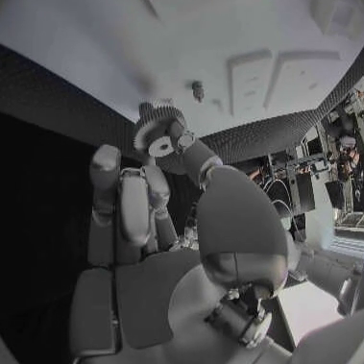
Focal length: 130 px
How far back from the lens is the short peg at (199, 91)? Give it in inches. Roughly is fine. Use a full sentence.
The short peg at (199, 91) sits 6 in from the camera.
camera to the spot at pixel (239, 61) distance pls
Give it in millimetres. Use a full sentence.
In this image, the depth of the spot at pixel (239, 61) is roughly 111 mm.
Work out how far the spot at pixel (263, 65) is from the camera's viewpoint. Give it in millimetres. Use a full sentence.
Relative to the camera, the spot at pixel (263, 65) sits at a depth of 111 mm.
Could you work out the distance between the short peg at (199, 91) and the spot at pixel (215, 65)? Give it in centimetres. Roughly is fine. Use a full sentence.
Taking depth into account, the short peg at (199, 91) and the spot at pixel (215, 65) are 3 cm apart.
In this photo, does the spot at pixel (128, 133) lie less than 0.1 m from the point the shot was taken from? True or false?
false
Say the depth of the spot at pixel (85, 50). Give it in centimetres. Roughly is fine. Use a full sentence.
The camera is separated from the spot at pixel (85, 50) by 7 cm.
